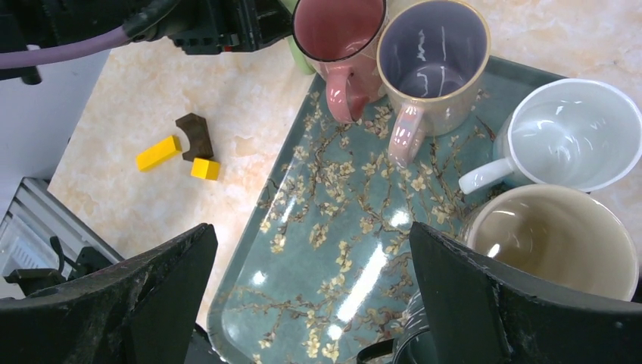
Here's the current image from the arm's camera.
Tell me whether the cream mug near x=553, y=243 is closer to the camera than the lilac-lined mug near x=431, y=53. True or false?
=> true
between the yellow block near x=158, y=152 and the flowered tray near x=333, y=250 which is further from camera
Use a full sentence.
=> Between the yellow block near x=158, y=152 and the flowered tray near x=333, y=250, the more distant from the lens is the yellow block.
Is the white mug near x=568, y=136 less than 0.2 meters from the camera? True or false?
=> false
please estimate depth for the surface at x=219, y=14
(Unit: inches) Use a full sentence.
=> The camera sees the surface at x=219, y=14 at a depth of 10.2 inches.
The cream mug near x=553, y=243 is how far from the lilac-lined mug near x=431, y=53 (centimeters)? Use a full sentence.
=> A string stretched from the lilac-lined mug near x=431, y=53 to the cream mug near x=553, y=243 would measure 20.9 centimeters.
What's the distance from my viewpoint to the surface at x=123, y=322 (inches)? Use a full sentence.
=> From the lens, the surface at x=123, y=322 is about 3.1 inches away.
